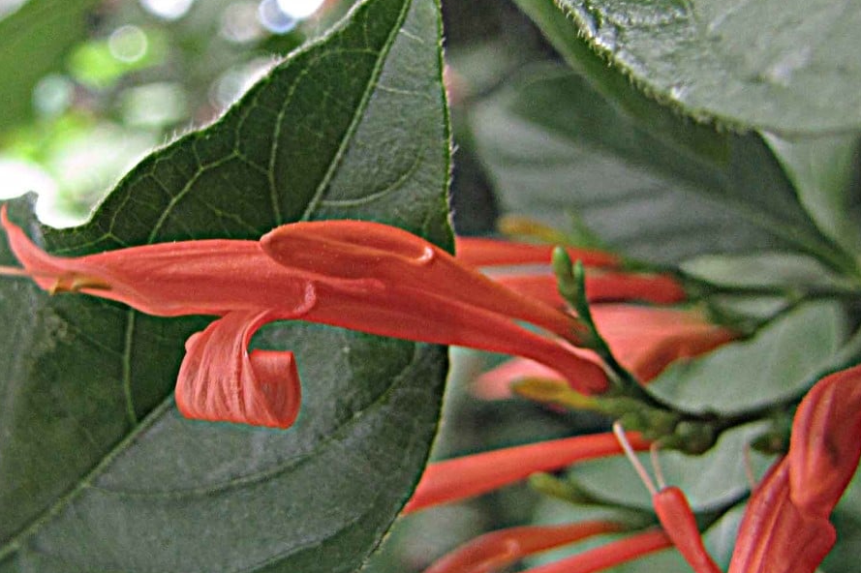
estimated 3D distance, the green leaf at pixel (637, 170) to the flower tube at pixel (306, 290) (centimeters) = 7.2
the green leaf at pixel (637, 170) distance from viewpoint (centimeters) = 15.9
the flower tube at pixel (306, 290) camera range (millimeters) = 95
